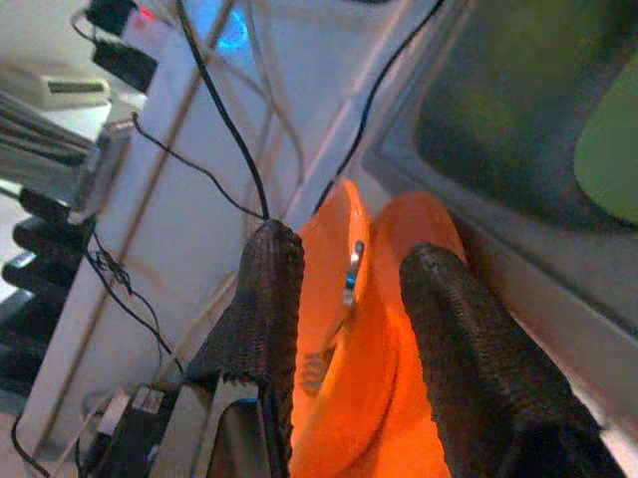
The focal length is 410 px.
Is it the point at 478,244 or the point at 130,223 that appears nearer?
the point at 478,244

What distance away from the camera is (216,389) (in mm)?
61

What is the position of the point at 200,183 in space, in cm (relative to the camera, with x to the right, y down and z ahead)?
(-14.2, -6.9, 47.4)

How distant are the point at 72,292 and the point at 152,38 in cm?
32.4

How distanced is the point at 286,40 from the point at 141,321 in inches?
15.78

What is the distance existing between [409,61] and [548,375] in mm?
429

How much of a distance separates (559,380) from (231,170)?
446 mm

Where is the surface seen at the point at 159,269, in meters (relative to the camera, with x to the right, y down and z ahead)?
(-0.208, 0.034, 0.517)

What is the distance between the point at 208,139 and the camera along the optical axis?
1.493ft

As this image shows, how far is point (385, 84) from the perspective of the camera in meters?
0.46

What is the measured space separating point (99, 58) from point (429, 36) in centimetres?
37.7

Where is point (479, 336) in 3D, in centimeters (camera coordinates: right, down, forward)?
(2.6, 1.6, 6.8)

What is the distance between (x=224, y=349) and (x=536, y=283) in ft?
0.41

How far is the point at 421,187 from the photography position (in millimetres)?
279

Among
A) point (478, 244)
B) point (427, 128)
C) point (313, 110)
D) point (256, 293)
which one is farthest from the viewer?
point (313, 110)

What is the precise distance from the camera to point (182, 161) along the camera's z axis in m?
0.46

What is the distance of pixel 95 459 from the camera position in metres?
0.52

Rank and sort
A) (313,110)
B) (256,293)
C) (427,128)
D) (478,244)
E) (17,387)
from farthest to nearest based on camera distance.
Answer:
(17,387) > (313,110) > (427,128) > (478,244) > (256,293)

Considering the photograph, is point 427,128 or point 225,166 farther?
point 225,166

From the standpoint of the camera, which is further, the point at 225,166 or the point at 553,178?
the point at 225,166

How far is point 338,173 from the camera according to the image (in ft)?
1.58

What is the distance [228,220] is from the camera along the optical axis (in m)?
0.50

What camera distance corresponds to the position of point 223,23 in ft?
1.35
